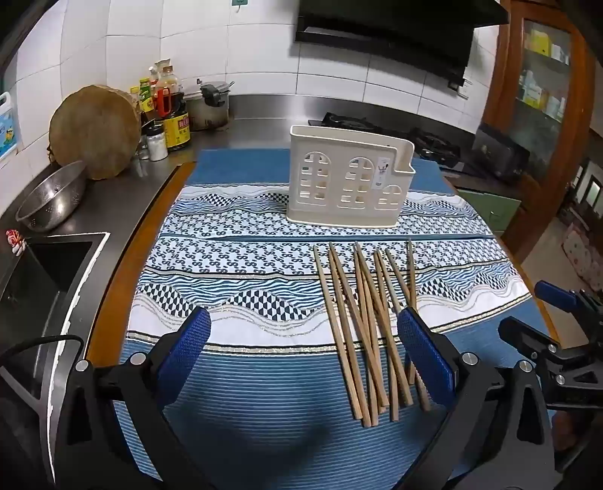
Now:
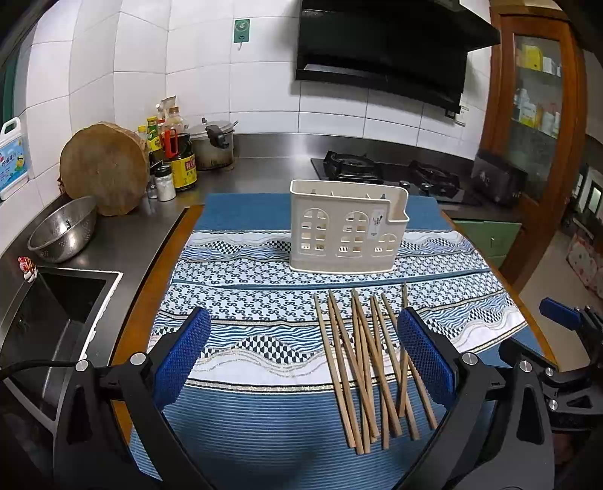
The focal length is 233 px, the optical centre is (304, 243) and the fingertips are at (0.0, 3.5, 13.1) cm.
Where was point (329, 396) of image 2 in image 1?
[332, 359]
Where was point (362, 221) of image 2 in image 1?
[366, 168]
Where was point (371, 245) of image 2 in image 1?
[375, 196]
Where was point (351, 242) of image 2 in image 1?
[354, 191]
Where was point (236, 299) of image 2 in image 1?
[228, 251]
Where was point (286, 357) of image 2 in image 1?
[283, 314]
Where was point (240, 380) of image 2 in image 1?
[232, 340]
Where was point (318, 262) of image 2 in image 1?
[318, 212]
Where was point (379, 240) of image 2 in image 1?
[383, 191]
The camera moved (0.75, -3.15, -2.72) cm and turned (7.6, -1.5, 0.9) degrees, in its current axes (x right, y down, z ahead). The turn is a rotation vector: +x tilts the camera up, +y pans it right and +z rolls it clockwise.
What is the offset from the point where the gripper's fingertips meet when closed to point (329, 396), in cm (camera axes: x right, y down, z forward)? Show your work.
In image 1: (332, 359)
Lens distortion: too large to triangulate
Depth ≈ 23.1 cm
Right of the camera ≈ 3.0 cm
Down from the camera ≈ 18.1 cm
From the fingertips = (right, down, depth) - fingertips = (3.0, 18.1, 23.1) - (0.0, 3.5, 13.1) = (3.0, 14.6, 10.0) cm
Between the fingers? no
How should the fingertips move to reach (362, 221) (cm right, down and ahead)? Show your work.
In image 1: (366, 168)
Lens distortion: too large to triangulate
Depth ≈ 34.2 cm
Right of the camera ≈ 8.8 cm
Down from the camera ≈ -3.4 cm
From the fingertips = (right, down, depth) - fingertips = (8.8, -3.4, 34.2) - (0.0, 3.5, 13.1) = (8.8, -6.9, 21.1) cm
Between the fingers? no
